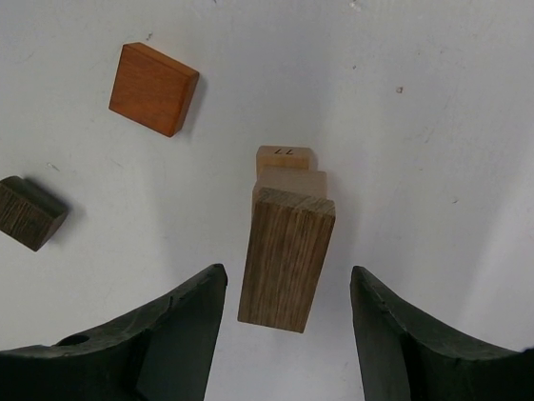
Q: Which side of the photo is the dark brown wood block at x=22, y=211 not on, left or right?
A: right
Q: Rotate the picture 270 degrees clockwise. Does the dark brown wood block at x=22, y=211 end up above or below the small wood block tower at x=293, y=213?
A: below
